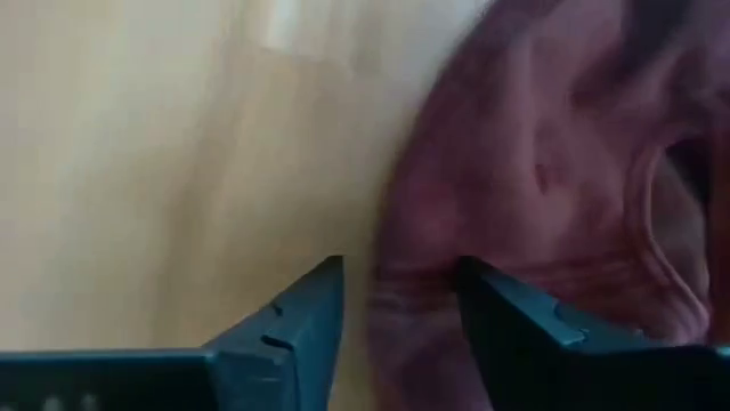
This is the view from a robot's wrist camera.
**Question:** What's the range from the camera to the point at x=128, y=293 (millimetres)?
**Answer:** roughly 102 mm

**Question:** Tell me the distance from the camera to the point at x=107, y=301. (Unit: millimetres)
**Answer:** roughly 101 mm

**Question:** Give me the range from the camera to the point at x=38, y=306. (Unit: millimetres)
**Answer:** roughly 98 mm

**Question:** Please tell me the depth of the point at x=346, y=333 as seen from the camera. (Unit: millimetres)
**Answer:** roughly 108 mm

